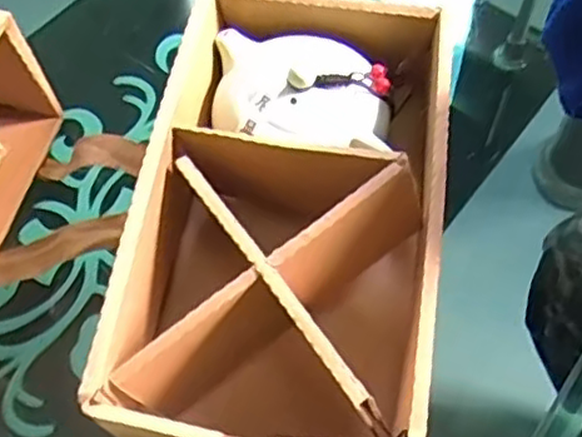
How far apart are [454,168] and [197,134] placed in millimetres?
509

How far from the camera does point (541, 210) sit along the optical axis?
2.881ft

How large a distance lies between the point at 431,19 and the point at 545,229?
1.897 feet

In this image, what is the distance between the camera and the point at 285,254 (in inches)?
11.72

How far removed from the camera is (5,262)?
0.38 metres

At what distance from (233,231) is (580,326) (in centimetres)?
32.4

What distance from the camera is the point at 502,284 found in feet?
2.98

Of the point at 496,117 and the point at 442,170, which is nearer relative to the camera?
the point at 442,170

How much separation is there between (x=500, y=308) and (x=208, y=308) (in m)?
0.70

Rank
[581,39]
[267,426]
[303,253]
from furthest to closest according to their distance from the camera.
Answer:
[267,426] → [303,253] → [581,39]

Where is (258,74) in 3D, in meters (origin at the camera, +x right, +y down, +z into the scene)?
(-0.017, -0.076, 0.386)

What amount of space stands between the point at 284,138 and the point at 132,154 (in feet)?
0.28

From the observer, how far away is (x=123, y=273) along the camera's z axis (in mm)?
304

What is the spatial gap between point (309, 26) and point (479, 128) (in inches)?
16.47

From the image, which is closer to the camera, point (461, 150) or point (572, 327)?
point (572, 327)

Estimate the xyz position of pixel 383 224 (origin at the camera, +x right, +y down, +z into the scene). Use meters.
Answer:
(0.042, 0.003, 0.323)

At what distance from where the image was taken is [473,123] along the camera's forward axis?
0.75 m

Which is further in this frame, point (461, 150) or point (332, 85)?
point (461, 150)

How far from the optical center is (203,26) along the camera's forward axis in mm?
373

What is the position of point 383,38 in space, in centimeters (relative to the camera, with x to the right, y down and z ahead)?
(5.0, -9.6, 38.3)

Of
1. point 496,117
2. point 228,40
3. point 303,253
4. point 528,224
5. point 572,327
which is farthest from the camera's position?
point 528,224

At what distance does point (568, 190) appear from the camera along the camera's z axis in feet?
2.82

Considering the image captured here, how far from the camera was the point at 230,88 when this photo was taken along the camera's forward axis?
38.4cm
